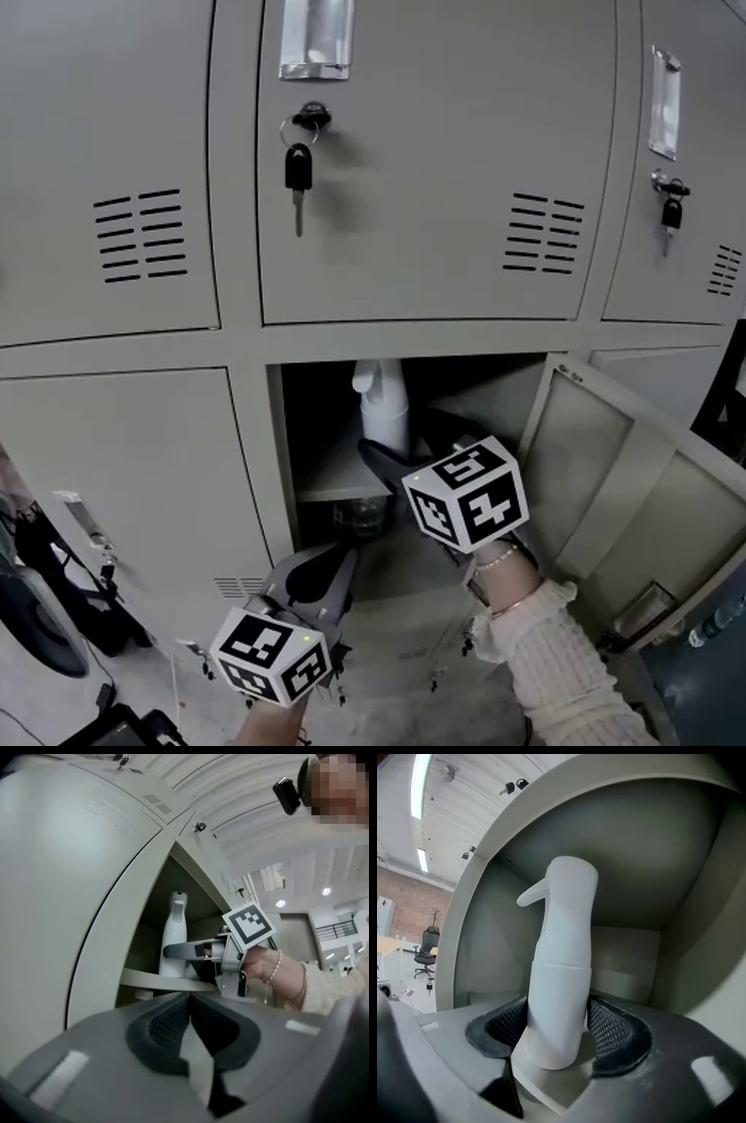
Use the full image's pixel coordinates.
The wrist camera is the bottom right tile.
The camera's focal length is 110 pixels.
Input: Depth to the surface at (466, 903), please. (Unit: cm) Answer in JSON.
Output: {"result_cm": 10.5}
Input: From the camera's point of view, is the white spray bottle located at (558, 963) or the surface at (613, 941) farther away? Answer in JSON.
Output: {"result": "surface at (613, 941)"}
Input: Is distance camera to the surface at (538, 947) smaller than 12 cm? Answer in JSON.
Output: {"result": true}
